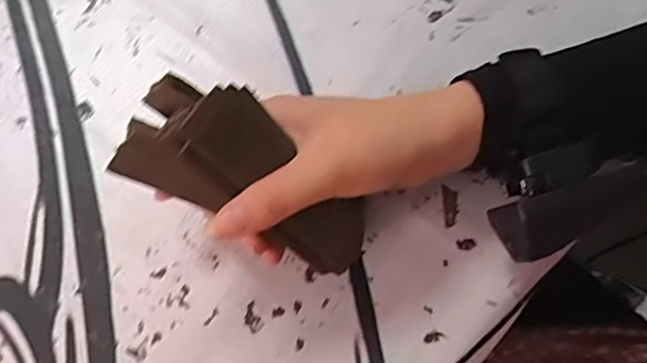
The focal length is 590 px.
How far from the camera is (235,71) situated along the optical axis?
367mm

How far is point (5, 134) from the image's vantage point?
361 mm

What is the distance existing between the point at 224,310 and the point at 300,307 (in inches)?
1.65

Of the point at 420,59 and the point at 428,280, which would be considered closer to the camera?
the point at 428,280

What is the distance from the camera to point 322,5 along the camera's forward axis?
37.9 cm

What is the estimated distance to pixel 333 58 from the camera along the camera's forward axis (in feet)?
1.193

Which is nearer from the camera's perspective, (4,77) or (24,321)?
(24,321)

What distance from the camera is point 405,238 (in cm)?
32.7

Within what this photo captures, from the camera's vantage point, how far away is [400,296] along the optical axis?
31.7 cm

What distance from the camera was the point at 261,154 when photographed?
0.876 feet

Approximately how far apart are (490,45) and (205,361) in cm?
25.4

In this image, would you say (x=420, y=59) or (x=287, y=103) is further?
(x=420, y=59)

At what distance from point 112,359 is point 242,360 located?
70mm

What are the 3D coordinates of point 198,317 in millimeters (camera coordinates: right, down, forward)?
(-68, 74, 319)

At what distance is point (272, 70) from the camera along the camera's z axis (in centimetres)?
36.4

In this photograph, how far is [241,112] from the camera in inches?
10.27

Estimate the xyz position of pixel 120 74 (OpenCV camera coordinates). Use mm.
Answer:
(-129, -68, 373)

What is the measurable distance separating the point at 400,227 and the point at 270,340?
9.4cm

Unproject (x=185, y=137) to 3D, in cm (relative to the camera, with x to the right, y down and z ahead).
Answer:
(-5.9, -1.9, 24.9)

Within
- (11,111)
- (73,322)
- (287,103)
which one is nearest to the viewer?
(287,103)

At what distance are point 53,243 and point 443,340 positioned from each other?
22.6 cm

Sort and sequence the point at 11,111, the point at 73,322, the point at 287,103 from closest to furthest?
the point at 287,103
the point at 73,322
the point at 11,111

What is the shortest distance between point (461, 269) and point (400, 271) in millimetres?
33
